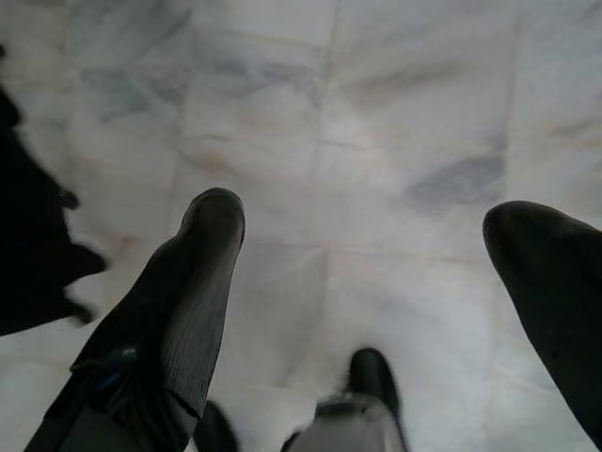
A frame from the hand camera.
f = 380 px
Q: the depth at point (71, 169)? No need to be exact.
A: 82 centimeters from the camera.
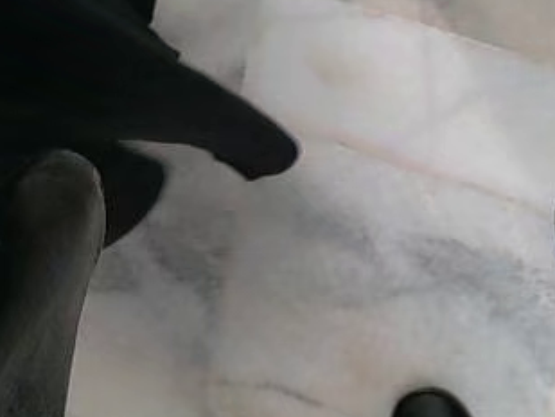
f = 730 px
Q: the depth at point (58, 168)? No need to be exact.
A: 9 centimeters from the camera.
